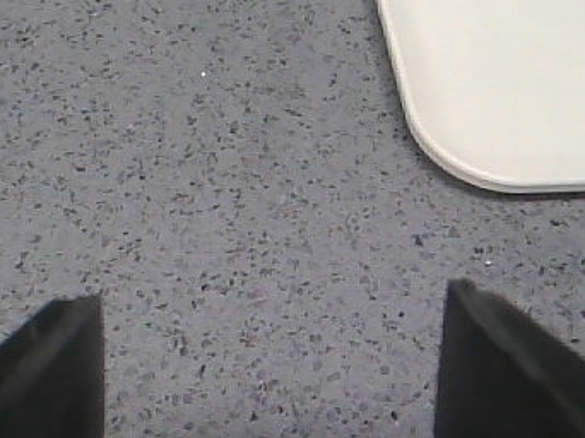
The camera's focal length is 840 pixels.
<question>Say the depth of point 325,233. [mm] Answer in JSON.</question>
<answer>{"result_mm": 278}</answer>
<question>Give me the range from the camera to point 325,132. [mm] Answer in JSON.</question>
<answer>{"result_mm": 300}</answer>
<question>Is point 544,344 nearer the camera than point 389,101, or is it the reverse? Answer in JSON.</question>
<answer>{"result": "point 544,344"}</answer>
